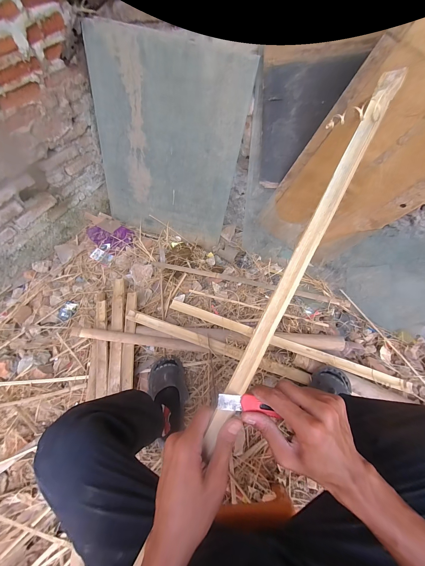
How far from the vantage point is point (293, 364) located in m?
0.863

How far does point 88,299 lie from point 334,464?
108.8 centimetres

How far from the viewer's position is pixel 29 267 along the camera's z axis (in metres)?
1.141

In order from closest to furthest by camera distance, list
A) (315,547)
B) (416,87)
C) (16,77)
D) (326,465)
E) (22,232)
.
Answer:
(326,465) → (315,547) → (416,87) → (16,77) → (22,232)

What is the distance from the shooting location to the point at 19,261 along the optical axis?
1106 mm

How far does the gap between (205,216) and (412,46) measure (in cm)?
78.3

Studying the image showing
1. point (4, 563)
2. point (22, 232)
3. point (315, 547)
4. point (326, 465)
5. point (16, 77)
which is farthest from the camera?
point (22, 232)

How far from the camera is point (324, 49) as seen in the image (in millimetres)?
610

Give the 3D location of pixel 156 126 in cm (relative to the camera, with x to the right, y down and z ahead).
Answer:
(-22.6, -63.2, 92.7)

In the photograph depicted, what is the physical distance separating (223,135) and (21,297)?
1141 millimetres

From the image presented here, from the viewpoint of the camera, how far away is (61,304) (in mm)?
1066

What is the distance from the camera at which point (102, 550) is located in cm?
34.1

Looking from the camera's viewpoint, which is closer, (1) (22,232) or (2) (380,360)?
(2) (380,360)

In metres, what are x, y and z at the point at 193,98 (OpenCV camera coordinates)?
(-0.068, -0.664, 0.827)

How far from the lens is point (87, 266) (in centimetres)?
116.7

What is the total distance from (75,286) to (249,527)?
1090 millimetres

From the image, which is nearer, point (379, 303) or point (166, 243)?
point (379, 303)

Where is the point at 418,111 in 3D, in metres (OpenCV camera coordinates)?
(0.491, -0.409, 0.549)

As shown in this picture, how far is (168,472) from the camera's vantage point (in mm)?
259

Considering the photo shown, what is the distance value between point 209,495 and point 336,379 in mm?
679

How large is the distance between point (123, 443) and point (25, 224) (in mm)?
1125

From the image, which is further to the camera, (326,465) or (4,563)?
(4,563)

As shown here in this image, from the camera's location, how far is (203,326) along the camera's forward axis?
0.993 meters
